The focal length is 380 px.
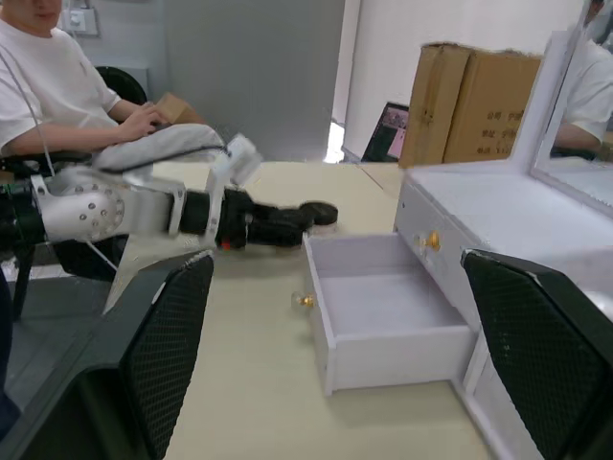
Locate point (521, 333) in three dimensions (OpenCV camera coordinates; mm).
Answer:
(45, 22, 78)

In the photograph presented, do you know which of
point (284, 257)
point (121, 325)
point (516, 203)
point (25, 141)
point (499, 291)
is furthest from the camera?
point (25, 141)

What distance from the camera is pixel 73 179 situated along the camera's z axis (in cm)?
33.2

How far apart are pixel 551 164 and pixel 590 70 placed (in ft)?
0.276

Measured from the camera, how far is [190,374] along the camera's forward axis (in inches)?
3.22

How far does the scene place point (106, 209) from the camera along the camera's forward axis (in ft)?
1.084

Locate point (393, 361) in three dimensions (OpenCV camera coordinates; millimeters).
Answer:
(61, 95, 264)

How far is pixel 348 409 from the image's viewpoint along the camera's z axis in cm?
25.9

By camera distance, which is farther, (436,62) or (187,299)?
(436,62)

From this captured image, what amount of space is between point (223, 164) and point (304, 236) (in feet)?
0.368

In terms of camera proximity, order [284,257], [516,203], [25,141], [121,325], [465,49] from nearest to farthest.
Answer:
[121,325] → [516,203] → [284,257] → [465,49] → [25,141]

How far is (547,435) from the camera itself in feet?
0.231

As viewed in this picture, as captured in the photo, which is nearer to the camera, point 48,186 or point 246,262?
point 48,186

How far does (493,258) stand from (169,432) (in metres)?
0.082

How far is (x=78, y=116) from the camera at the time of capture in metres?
1.132

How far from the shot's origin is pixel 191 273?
0.083 metres

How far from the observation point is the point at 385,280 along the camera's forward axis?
369mm

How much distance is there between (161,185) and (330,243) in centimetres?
17.4

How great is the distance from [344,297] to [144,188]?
0.216 metres

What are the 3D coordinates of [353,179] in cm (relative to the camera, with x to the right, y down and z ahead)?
(8.6, -8.8, 69.4)

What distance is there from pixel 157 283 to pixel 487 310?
7.7cm

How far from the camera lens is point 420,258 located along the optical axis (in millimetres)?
317

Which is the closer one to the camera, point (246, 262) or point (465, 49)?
point (246, 262)
